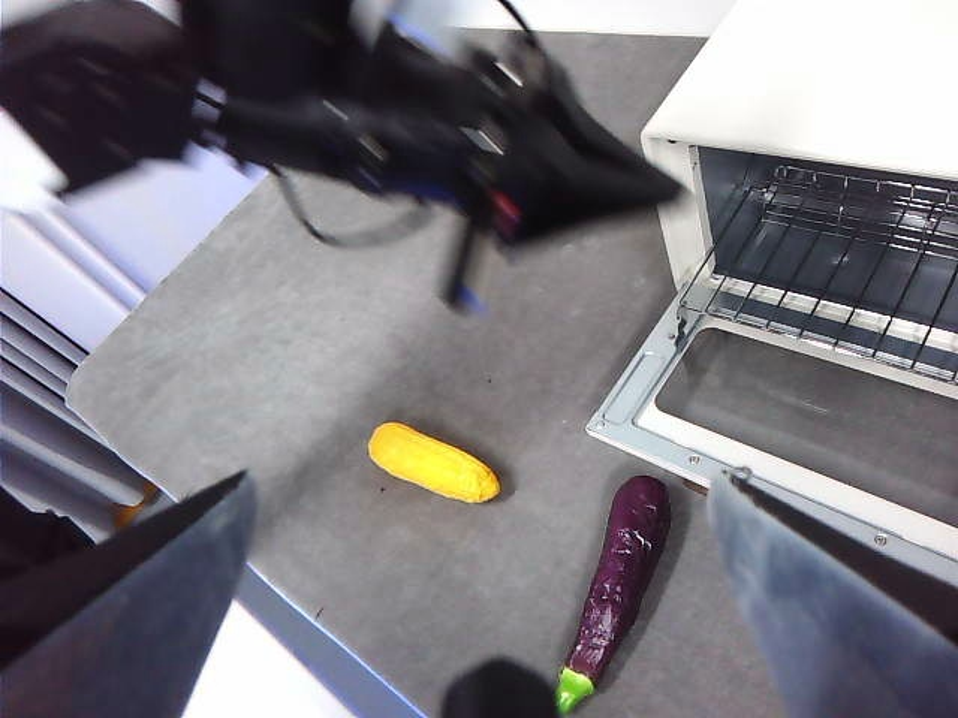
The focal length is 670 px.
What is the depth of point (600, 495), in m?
0.534
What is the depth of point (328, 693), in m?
0.523
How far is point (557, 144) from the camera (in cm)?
26.4
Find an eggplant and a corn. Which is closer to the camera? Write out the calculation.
Eggplant: pixel (639, 515), depth ≈ 47.1 cm
Corn: pixel (404, 452), depth ≈ 57.5 cm
Comparison: 47.1 < 57.5
Closer to the camera: eggplant
